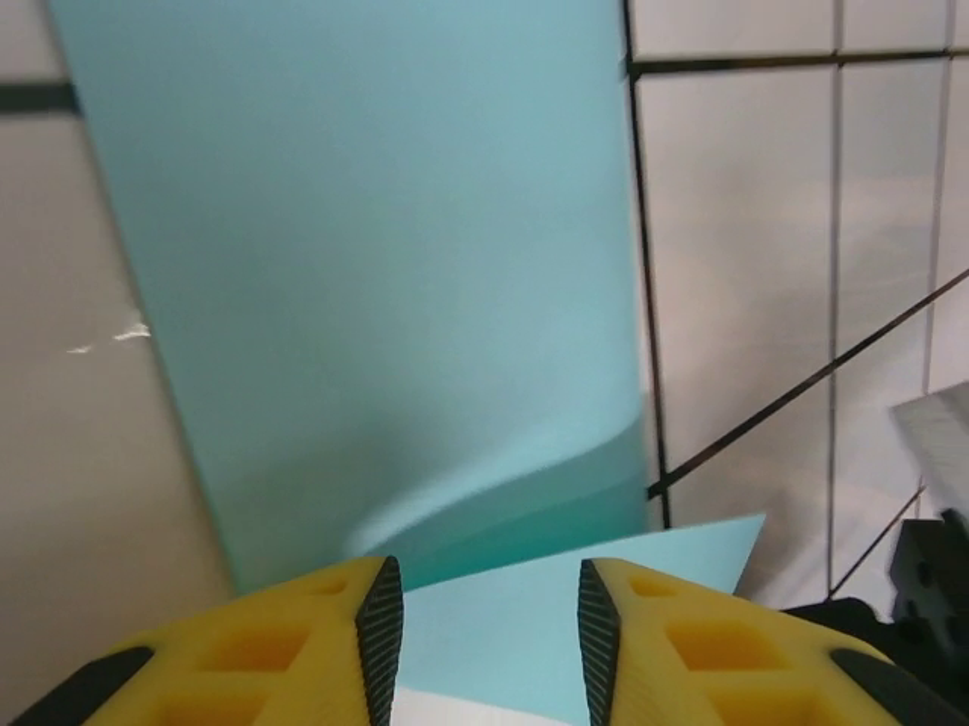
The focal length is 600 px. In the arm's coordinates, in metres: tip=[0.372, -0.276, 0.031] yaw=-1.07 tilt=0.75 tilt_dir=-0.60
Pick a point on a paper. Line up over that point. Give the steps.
Paper: pixel (368, 195)
Where the gripper would land: (417, 540)
Error right in the picture ~ -0.009 m
Error up in the picture ~ 0.061 m
Picture right, in the arm's axes = (cos(yaw), sin(yaw)) = (cos(-1.07), sin(-1.07)) = (0.480, -0.877)
Picture up, in the arm's axes = (-sin(yaw), cos(yaw)) = (0.877, 0.480)
Move = error right * picture right + error up * picture up = -0.009 * (0.480, -0.877) + 0.061 * (0.877, 0.480) = (0.049, 0.037) m
Target = tip + move = (0.372, -0.276) + (0.049, 0.037) = (0.421, -0.239) m
Length of the move = sqrt(0.049**2 + 0.037**2) = 0.061 m
Lined up already (within 0.02 m)? 0.061 >= 0.02, so no
